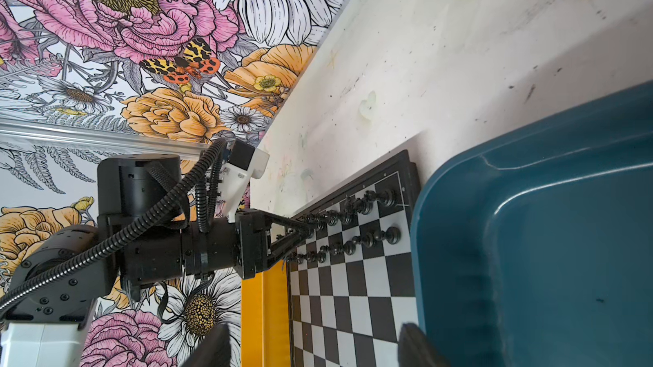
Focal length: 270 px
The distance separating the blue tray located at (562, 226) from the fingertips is 166 millimeters.
